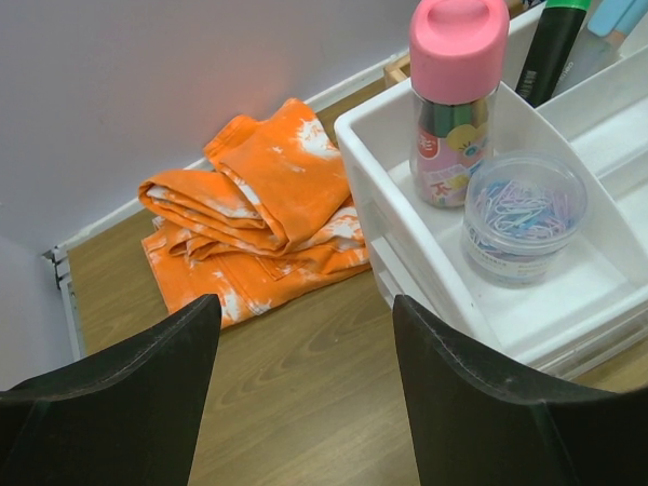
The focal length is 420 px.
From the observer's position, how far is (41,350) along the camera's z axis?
53.5 cm

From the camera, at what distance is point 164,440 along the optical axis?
9.7 centimetres

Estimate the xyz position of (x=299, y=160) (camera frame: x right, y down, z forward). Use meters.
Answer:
(-0.030, -0.102, 0.527)

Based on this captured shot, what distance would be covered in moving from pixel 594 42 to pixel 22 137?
581 millimetres

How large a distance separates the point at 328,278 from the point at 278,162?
15.3cm

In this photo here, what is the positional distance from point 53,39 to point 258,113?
0.27 metres

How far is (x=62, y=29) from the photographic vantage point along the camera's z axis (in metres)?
0.45

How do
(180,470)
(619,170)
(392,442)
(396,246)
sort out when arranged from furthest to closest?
(392,442), (396,246), (619,170), (180,470)

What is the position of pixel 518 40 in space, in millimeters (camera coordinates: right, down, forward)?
(122, -126, 264)

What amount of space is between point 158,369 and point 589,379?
43.0 centimetres

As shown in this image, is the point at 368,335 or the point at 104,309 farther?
the point at 104,309

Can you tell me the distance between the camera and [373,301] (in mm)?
477

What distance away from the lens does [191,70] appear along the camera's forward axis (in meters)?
0.54

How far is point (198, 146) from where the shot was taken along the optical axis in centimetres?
62.9

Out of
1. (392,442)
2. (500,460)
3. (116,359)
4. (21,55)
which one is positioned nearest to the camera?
(500,460)

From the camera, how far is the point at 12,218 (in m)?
0.57

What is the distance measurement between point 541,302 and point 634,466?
221 mm

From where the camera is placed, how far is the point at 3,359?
1.551ft

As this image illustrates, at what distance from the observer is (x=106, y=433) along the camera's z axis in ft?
0.23

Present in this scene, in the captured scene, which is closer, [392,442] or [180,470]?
[180,470]

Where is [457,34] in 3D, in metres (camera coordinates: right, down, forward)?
(0.056, -0.088, 0.178)

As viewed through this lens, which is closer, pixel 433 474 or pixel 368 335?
pixel 433 474
